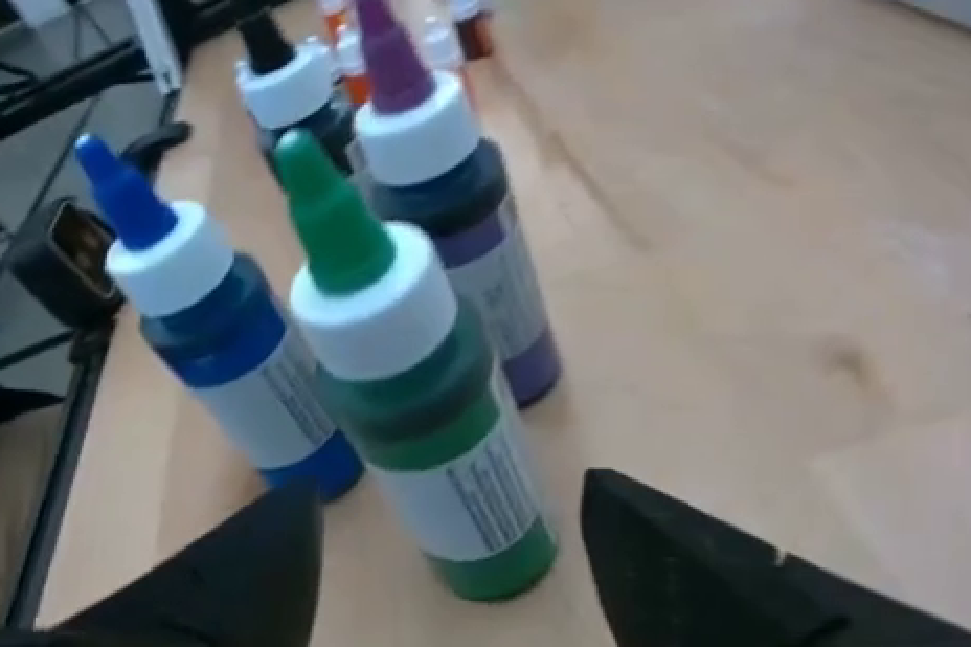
If only the gripper can be moved, which way, left or right, should it go in the camera image to line up with the blue-topped bottle located at <193, 283>?
Answer: Left.
Would pulling the green bottle located at <417, 398> toward the blue-topped bottle located at <193, 283> mean dragging it to the right in the image?
Answer: No.
